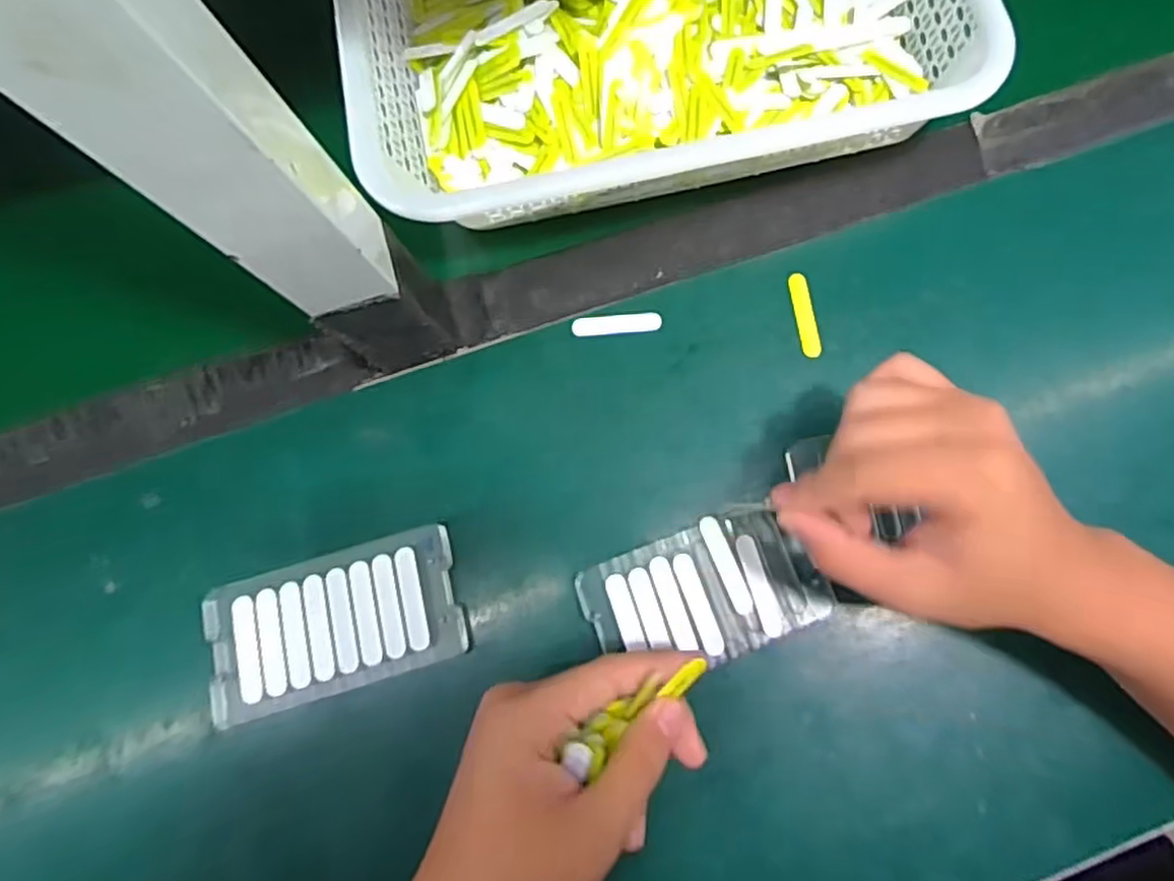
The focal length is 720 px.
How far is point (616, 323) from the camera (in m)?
0.42
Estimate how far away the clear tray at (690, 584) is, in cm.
37.4
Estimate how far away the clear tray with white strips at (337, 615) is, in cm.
36.6
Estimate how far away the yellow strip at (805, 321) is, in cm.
42.3
